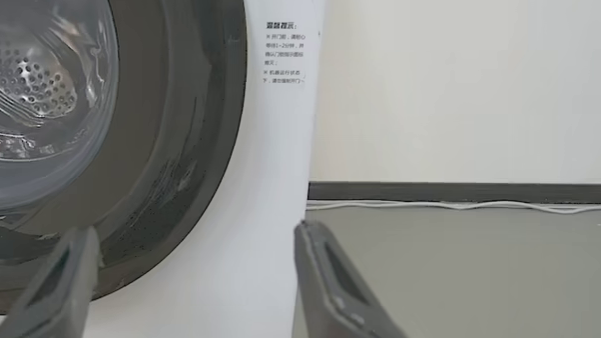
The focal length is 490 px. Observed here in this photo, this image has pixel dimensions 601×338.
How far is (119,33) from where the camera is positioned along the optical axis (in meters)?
0.31

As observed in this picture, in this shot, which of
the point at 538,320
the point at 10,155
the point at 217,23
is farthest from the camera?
the point at 538,320

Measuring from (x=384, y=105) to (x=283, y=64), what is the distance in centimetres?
48.3

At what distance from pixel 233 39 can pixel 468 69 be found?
1.884ft

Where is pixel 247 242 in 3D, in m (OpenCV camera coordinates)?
(-0.048, 0.067, 0.441)

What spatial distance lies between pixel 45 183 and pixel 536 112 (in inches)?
29.57

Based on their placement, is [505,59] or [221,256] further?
[505,59]

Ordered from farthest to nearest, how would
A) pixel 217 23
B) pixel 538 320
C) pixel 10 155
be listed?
1. pixel 538 320
2. pixel 10 155
3. pixel 217 23

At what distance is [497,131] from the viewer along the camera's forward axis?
871mm

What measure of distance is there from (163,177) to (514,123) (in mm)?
671

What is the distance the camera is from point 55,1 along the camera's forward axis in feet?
1.11

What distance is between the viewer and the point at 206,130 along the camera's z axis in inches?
13.52

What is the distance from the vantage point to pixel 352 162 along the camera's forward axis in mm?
883

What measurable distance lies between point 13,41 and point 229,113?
19.5 centimetres

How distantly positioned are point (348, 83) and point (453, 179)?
10.37 inches

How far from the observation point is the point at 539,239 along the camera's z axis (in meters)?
0.91

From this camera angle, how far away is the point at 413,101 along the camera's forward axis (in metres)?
0.83

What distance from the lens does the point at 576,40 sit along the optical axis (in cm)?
79.6

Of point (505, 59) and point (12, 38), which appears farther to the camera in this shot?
point (505, 59)

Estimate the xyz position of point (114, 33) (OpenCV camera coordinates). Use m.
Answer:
(-0.128, -0.094, 0.321)

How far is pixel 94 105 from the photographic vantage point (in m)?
0.36

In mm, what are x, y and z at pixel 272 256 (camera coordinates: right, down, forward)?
(-27, 80, 452)

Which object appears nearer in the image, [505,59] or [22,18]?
[22,18]
